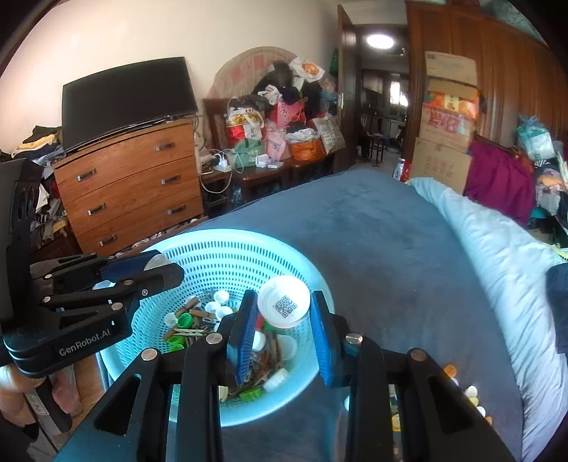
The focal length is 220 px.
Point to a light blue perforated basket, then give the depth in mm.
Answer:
(227, 256), 421 mm

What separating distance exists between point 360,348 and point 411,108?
6.560 feet

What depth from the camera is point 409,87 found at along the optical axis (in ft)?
4.274

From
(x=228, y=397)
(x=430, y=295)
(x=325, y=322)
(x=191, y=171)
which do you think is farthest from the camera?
(x=191, y=171)

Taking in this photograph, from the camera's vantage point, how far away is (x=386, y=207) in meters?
0.775

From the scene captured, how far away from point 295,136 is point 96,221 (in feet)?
4.666

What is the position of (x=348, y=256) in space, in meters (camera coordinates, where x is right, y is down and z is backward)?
(0.165, 0.040, -0.539)

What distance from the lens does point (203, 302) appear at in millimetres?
394

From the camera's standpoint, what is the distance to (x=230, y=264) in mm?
426

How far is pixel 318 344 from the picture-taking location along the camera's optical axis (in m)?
0.084

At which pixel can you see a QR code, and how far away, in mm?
(284, 302), 119 mm

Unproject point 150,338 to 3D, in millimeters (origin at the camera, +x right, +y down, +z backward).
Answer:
(-230, 169, -299)

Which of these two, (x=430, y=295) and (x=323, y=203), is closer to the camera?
(x=430, y=295)

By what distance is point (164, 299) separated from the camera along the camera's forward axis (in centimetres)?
36.6

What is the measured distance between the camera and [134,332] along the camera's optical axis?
272 millimetres

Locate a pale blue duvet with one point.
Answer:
(497,256)

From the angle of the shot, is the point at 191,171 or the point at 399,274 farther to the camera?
the point at 191,171

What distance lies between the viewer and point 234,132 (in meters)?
1.326

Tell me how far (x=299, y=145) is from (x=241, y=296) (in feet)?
4.614

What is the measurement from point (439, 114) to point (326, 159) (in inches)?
43.33
